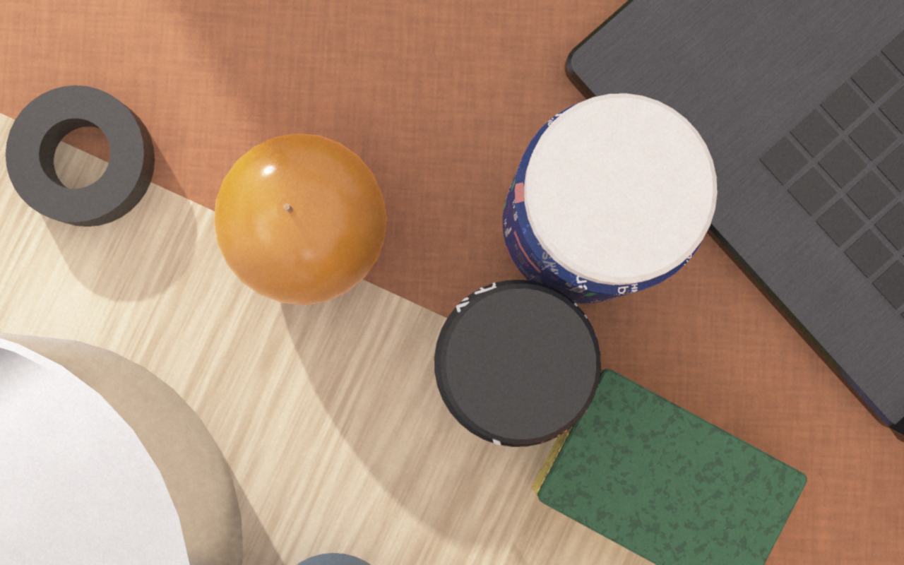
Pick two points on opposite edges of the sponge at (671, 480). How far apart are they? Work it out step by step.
True size ≈ 6.4 cm
Edges: (633, 551), (704, 420)
Apparent size = √((704 - 633)² + (551 - 420)²) = 149 px
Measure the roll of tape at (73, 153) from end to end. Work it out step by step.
True size ≈ 6.5 cm
Edges: (13, 123), (146, 189)
Apparent size = √((146 - 13)² + (189 - 123)²) = 148 px
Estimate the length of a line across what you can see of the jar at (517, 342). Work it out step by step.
True size ≈ 6.2 cm
Edges: (517, 280), (517, 446)
Apparent size = 446 - 280 = 166 px
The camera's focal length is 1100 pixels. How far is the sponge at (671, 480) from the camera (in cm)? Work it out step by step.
Depth = focal length · true size / apparent size = 1100 · 6.4 / 149 = 47.2 cm
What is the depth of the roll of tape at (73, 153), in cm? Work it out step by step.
Depth = focal length · true size / apparent size = 1100 · 6.5 / 148 = 48.3 cm
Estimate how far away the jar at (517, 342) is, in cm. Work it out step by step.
Depth = focal length · true size / apparent size = 1100 · 6.2 / 166 = 41.1 cm
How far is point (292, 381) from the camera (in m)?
0.507
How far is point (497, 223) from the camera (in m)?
0.513
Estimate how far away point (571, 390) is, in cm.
41.0
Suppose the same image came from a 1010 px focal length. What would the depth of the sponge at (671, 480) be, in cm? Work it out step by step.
Depth = focal length · true size / apparent size = 1010 · 6.4 / 149 = 43.4 cm
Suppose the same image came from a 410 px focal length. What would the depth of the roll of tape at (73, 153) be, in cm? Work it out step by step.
Depth = focal length · true size / apparent size = 410 · 6.5 / 148 = 18.0 cm
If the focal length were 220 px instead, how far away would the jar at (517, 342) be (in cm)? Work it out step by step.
Depth = focal length · true size / apparent size = 220 · 6.2 / 166 = 8.2 cm
